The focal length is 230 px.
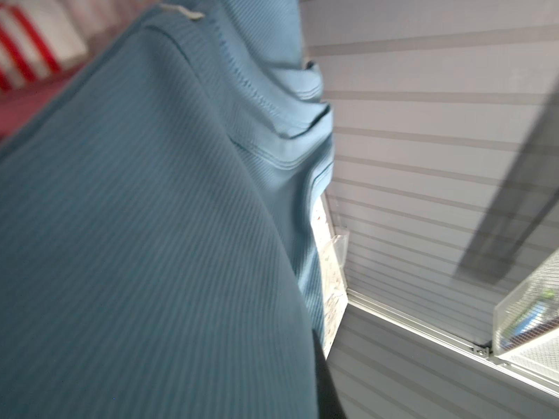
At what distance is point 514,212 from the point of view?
318mm

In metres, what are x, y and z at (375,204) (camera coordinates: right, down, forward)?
(0.198, -0.009, 0.467)

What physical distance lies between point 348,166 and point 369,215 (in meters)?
0.136

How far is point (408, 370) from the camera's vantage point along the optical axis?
728mm

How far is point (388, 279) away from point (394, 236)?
0.226 m

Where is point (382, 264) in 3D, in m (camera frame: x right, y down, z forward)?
(0.287, 0.142, 0.630)

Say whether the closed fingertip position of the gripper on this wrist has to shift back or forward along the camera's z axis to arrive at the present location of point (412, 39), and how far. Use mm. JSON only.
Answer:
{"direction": "forward", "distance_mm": 147}

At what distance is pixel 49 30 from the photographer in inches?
3.93

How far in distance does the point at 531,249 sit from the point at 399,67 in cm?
34.9

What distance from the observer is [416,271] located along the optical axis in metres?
0.563

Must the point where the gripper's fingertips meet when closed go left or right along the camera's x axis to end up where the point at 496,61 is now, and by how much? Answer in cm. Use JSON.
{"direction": "right", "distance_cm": 20.8}

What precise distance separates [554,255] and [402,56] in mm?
318

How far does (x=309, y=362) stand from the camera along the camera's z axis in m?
0.072

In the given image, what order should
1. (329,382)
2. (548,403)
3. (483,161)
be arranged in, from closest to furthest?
(329,382), (483,161), (548,403)

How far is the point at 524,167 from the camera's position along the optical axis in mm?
268

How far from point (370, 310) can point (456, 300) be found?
0.346 meters

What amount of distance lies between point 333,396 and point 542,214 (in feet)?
1.385

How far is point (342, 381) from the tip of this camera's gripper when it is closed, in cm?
85.9

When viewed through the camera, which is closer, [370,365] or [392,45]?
[392,45]

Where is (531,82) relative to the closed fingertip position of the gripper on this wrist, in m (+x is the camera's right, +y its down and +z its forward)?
(0.241, -0.168, 0.117)

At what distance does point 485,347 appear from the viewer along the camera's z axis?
668mm

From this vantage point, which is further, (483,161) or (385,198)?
(385,198)

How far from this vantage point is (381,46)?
0.863 feet

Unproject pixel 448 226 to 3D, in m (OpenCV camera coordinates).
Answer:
(0.307, 0.030, 0.405)

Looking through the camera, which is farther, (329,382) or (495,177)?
(495,177)

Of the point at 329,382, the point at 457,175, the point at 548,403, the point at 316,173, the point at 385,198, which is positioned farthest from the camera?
the point at 548,403

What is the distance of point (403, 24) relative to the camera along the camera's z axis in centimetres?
23.8
